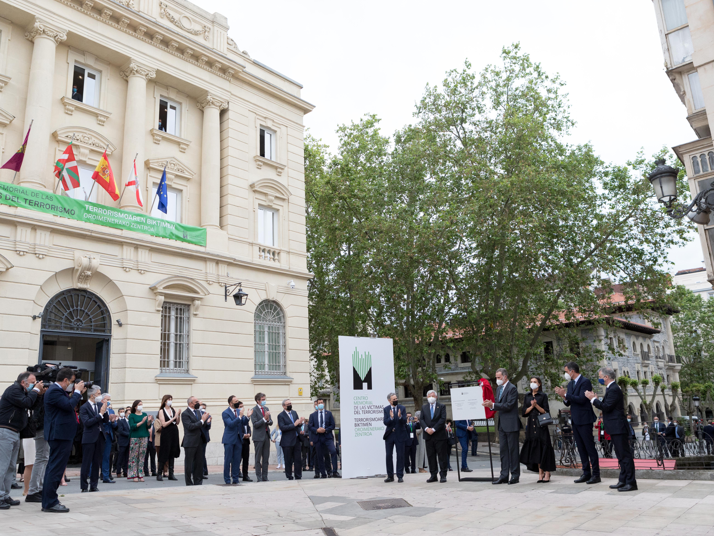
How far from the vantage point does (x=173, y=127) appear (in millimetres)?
21278

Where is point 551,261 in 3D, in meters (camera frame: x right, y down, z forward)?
(8.82, -0.28, 25.39)

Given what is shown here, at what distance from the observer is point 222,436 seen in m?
15.8

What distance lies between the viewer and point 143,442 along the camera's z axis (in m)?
14.1

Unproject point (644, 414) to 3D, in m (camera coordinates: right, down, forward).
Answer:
(26.09, 13.27, 50.90)

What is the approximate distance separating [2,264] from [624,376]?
4586cm

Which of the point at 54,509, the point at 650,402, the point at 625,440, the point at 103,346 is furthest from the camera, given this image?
the point at 650,402

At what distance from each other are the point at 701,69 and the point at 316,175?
21.8 metres

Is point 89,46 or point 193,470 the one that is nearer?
point 193,470

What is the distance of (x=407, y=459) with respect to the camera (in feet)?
52.0

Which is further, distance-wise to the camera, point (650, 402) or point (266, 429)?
point (650, 402)

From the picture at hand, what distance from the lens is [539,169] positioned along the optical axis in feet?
80.0

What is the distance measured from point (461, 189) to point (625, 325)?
2810 centimetres

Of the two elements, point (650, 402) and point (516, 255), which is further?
point (650, 402)

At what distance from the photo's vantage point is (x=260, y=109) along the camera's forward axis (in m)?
23.6

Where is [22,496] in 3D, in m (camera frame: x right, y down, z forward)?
(-5.67, 3.87, 9.42)

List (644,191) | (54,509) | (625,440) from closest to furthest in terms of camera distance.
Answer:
(54,509), (625,440), (644,191)

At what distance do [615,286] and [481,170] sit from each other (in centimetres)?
3484

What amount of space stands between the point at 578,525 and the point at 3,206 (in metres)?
15.8

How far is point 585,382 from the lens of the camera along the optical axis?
9879 mm

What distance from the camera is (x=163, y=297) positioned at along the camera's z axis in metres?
18.4

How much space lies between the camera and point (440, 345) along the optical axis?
2932cm

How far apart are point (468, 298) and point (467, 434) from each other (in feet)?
28.9
